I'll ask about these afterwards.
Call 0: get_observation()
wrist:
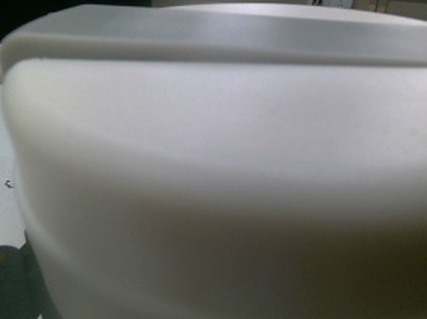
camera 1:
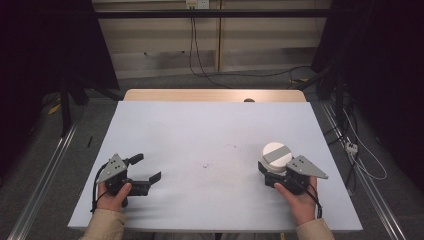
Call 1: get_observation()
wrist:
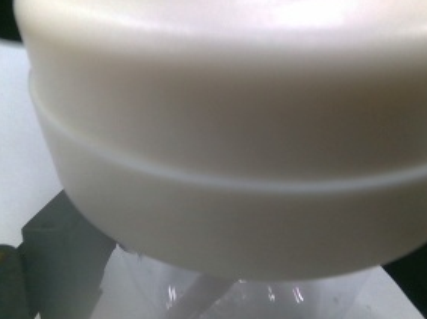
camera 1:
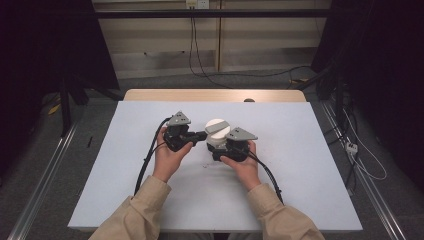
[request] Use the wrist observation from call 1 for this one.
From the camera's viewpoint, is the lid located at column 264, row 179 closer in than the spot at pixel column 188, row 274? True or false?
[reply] true
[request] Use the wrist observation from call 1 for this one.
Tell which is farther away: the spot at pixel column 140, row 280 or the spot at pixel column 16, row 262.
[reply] spot at pixel column 140, row 280
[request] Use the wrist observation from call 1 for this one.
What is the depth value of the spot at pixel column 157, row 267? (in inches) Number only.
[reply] 5.5
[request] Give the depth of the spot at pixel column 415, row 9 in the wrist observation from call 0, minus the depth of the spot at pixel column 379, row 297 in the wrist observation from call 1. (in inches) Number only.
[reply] 42.2
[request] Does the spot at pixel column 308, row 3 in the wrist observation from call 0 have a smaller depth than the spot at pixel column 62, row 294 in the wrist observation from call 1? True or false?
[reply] false
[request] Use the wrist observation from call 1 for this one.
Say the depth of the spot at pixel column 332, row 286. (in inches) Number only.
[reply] 5.2
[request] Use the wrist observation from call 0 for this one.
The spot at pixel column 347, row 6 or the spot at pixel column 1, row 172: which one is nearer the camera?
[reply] spot at pixel column 1, row 172
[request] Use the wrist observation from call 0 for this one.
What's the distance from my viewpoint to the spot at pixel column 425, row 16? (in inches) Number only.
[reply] 47.1
